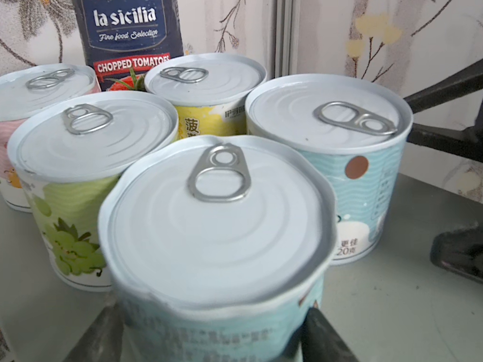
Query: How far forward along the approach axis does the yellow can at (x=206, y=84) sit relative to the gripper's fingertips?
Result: about 11.9 centimeters
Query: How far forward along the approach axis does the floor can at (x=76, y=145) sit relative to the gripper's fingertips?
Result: about 6.1 centimeters
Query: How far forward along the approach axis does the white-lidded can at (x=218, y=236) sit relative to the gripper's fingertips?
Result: about 0.7 centimeters
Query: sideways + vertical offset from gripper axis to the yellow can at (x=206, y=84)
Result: 0.1 centimeters left / 2.8 centimeters up
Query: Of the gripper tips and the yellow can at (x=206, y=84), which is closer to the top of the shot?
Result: the yellow can at (x=206, y=84)
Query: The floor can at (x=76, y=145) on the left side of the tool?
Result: yes
